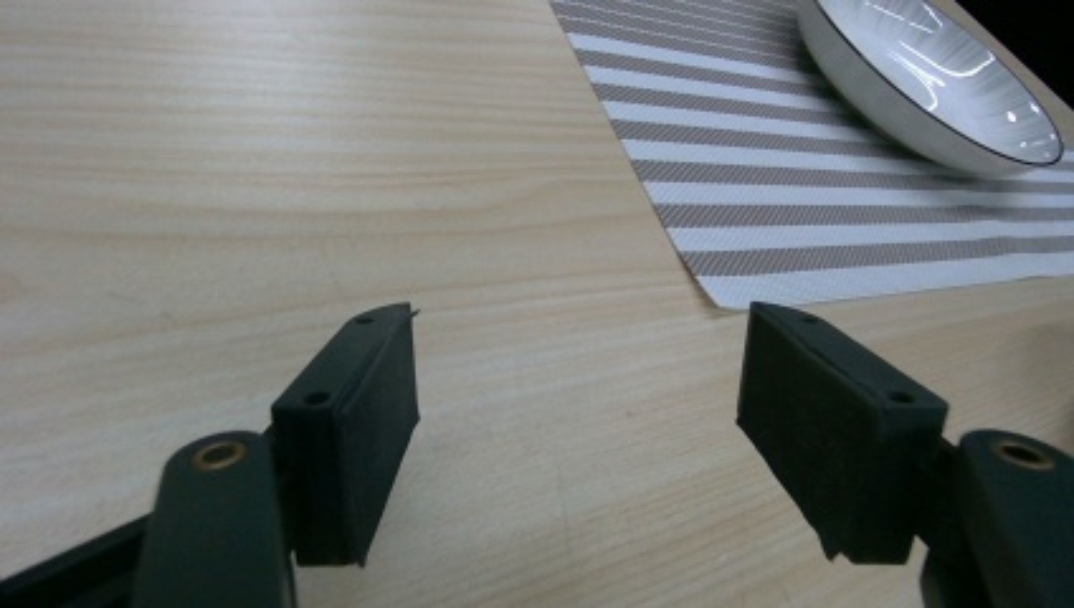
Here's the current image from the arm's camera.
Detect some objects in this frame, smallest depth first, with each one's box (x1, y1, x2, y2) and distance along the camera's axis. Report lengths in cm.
- striped placemat: [552, 0, 1074, 309]; 24.3 cm
- white ceramic bowl: [798, 0, 1064, 175]; 38.0 cm

